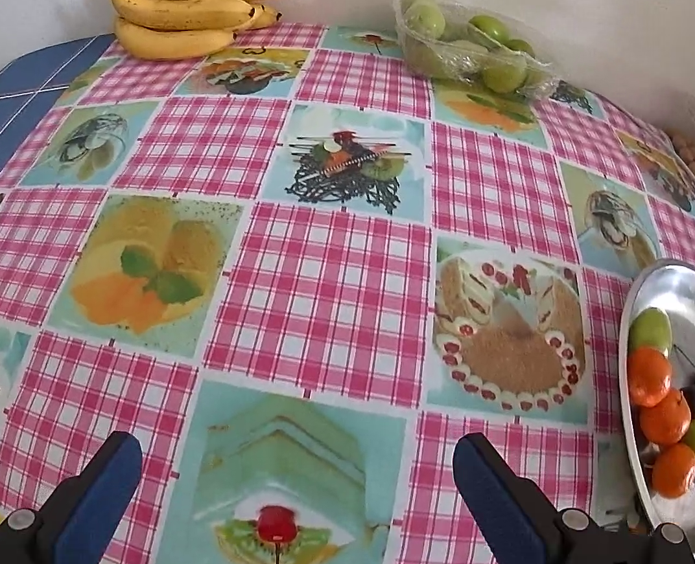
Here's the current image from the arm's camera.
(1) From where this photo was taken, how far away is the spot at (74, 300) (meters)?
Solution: 0.223 meters or so.
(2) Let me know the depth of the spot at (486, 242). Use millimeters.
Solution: Depth: 273 millimeters.
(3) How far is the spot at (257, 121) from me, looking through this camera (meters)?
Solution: I'd say 0.321 meters.
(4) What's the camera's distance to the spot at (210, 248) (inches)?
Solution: Somewhere near 9.9 inches.
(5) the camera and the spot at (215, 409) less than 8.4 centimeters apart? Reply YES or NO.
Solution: NO.
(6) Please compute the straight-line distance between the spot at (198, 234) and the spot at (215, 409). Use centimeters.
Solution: It's about 12.2 centimeters.
